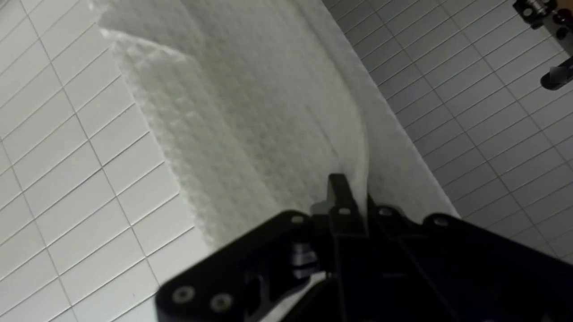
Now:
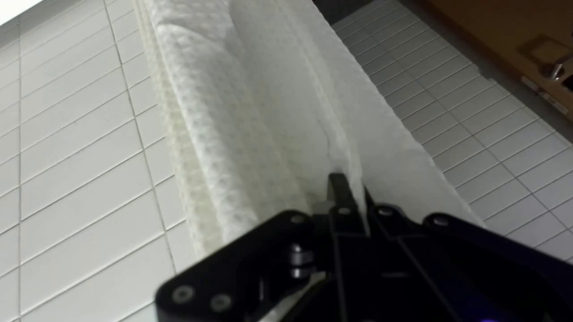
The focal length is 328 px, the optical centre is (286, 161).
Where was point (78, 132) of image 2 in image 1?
[116, 95]
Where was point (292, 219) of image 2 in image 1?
on the gripper
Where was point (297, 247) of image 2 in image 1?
on the gripper
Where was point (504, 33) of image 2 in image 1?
out of view
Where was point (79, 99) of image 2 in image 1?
[105, 65]
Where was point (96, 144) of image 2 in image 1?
[136, 106]
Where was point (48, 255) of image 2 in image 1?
[131, 191]
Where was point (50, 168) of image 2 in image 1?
[105, 127]
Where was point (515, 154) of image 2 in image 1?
[487, 34]
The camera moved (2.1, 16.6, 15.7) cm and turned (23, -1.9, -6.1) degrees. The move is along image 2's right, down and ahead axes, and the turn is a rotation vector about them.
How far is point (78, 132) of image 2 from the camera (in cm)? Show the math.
In image 1: (116, 95)
Lens distortion: small
Without the rotation = (116, 95) rotated by (-23, 1.9, 6.1) degrees = (132, 211)
Disparity in y = 211 - 132 = 79 px
Pixels from centre = 211 - 161 = 50 px
Depth = (focal length × move down - pixels from centre × move ahead) / disparity = (328 × 16.6 - 50 × 15.7) / 79 = (5444.8 - 785) / 79 = 4659.8 / 79 = 59.0 cm
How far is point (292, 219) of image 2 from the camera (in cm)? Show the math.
In image 1: it moves with the camera, so can't triangulate
Depth by eye ≈ 11.7 cm
